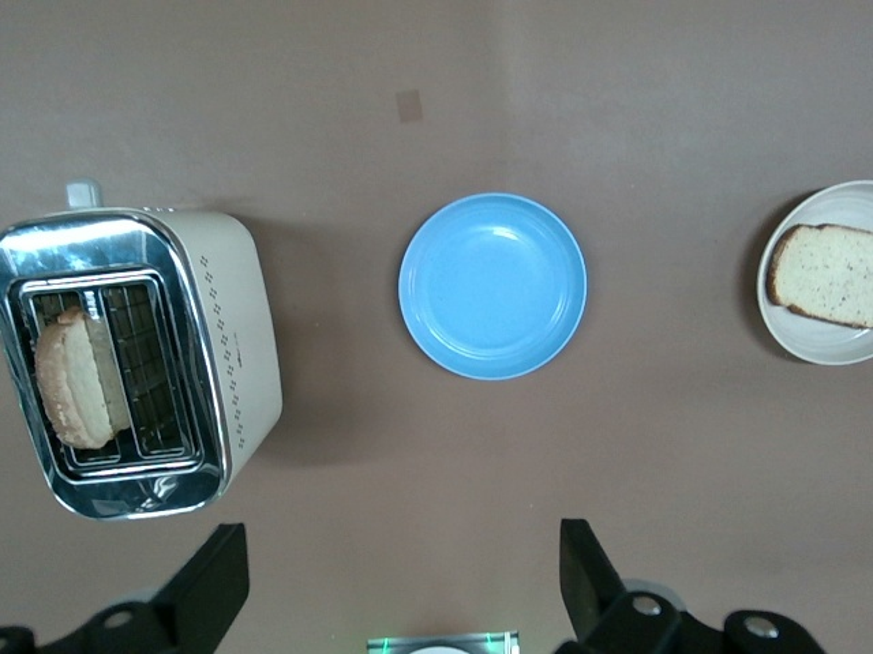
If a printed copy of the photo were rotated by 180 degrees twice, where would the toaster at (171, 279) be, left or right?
left
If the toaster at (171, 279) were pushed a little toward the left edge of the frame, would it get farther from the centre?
yes
